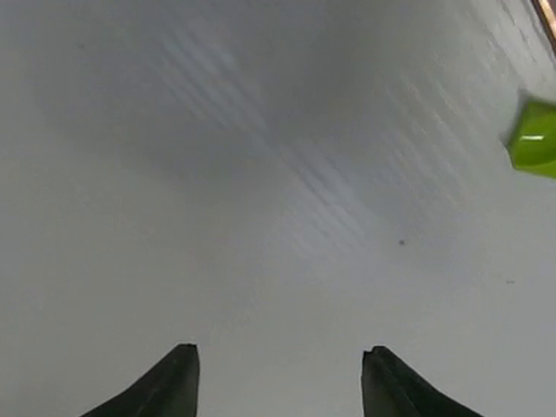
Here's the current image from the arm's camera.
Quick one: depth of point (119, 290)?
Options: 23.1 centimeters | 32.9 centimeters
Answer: 23.1 centimeters
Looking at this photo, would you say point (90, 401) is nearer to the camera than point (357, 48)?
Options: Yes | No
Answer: No
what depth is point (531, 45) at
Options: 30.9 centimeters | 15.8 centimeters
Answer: 15.8 centimeters
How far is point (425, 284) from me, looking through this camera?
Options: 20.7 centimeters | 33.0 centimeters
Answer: 20.7 centimeters
